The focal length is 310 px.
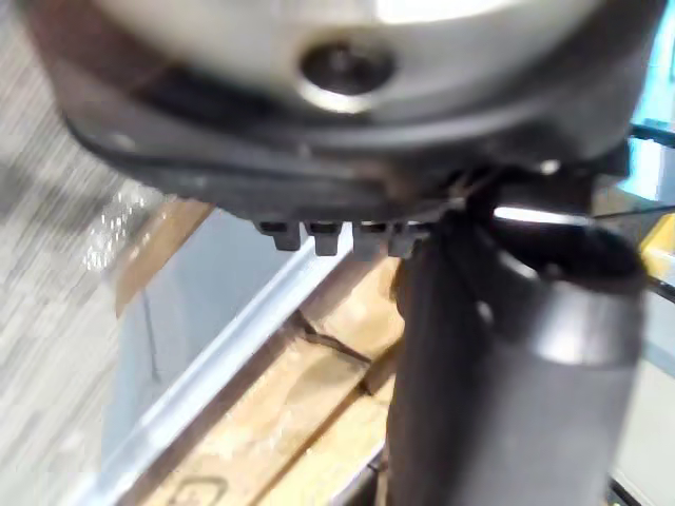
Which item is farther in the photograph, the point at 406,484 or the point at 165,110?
the point at 406,484

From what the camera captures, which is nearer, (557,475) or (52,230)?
(557,475)

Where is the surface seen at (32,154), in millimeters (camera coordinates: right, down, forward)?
(-635, -231, 612)

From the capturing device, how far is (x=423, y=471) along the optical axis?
67 millimetres

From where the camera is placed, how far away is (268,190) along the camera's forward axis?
2.15 inches

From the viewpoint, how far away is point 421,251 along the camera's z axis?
0.239ft

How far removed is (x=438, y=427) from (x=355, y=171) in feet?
0.17

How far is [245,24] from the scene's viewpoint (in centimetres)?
4.1

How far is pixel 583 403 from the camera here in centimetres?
4.7

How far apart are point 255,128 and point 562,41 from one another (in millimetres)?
43

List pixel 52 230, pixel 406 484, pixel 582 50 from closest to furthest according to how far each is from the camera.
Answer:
1. pixel 582 50
2. pixel 406 484
3. pixel 52 230

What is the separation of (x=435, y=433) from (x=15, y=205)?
93.1 centimetres

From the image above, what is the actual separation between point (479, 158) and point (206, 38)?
0.138 feet

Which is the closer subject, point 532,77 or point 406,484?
point 532,77

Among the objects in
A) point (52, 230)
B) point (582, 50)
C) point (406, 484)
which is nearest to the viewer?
point (582, 50)

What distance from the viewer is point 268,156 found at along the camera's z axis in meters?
0.05

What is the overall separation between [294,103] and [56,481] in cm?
153.0

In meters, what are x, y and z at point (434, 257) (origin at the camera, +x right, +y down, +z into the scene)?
(0.017, -0.002, 0.064)

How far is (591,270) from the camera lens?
46mm

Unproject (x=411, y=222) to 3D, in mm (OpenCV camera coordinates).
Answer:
(17, -13, 86)

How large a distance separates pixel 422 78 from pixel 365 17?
1.1cm

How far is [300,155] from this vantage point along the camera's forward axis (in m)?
0.05

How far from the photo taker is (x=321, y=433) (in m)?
0.40
